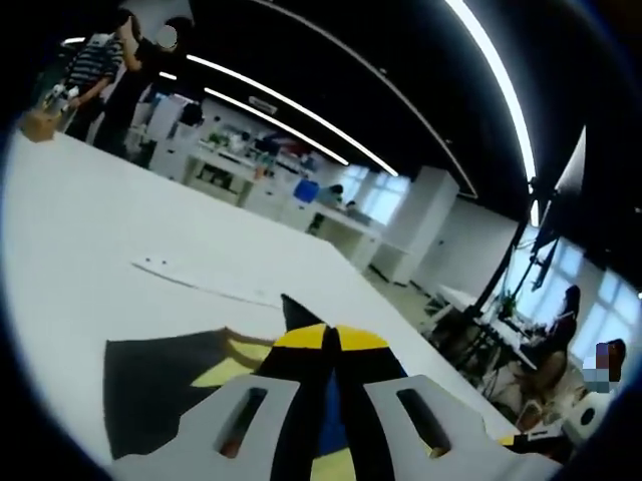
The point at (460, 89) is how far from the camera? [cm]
177.6 cm

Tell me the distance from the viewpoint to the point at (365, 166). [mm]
5994 mm

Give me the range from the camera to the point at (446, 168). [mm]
4089 mm

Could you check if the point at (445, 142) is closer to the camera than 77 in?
no

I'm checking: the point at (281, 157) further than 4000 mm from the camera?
yes

